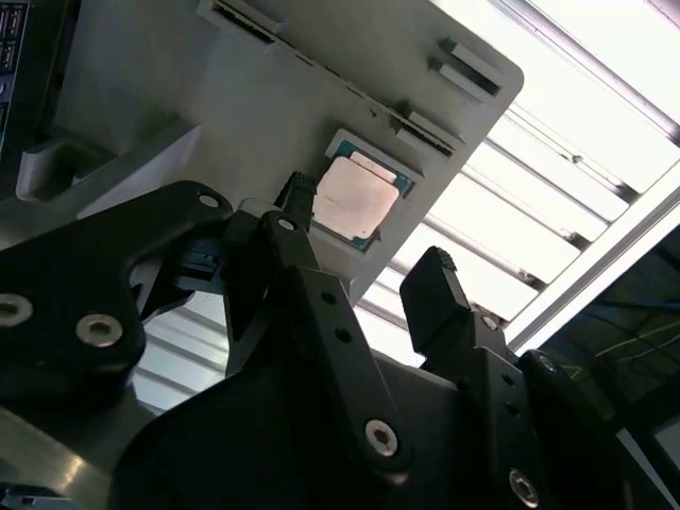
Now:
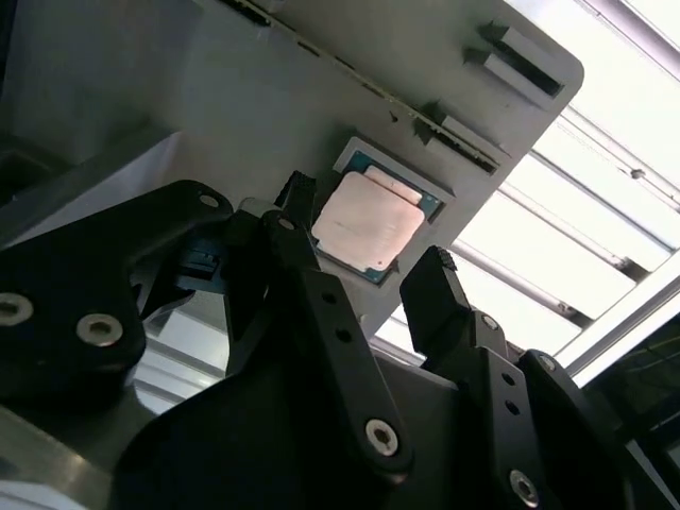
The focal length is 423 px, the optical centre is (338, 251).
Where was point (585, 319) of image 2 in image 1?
[542, 284]
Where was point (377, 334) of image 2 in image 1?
[364, 297]
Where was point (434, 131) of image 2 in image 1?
[402, 123]
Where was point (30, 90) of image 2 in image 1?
[82, 93]
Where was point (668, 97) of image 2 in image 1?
[594, 96]
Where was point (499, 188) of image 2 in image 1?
[461, 170]
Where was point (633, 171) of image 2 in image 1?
[574, 157]
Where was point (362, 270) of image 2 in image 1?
[350, 238]
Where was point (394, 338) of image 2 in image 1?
[379, 301]
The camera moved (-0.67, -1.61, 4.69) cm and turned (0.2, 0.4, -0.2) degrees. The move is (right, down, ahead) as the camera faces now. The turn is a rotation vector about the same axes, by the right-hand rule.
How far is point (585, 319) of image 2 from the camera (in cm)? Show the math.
Match in image 1: (542, 284)
Lens distortion: small
With the camera's turn undone = (542, 284) rotated by (-0.2, -0.4, 0.2) degrees = (538, 286)
Disparity in x = 538 − 585 = -47 px
Pixels from centre = 538 − 338 = 200 px
Depth = (focal length × move right − pixels from centre × move ahead) / disparity = (423 × (-0.67) − 200 × 4.69) / (-47) = (-283.41 − 938) / (-47) = -1221.41 / (-47) = 26.0 cm
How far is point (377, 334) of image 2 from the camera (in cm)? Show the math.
Match in image 1: (364, 297)
Lens distortion: small
With the camera's turn undone = (364, 297) rotated by (-0.2, -0.4, 0.2) degrees = (361, 299)
Disparity in y = 299 − 334 = -35 px
Pixels from centre = 299 − 251 = 48 px
Depth = (focal length × move down − pixels from centre × move ahead) / disparity = (423 × (-1.61) − 48 × 4.69) / (-35) = (-681.03 − 225.12) / (-35) = -906.15 / (-35) = 25.9 cm
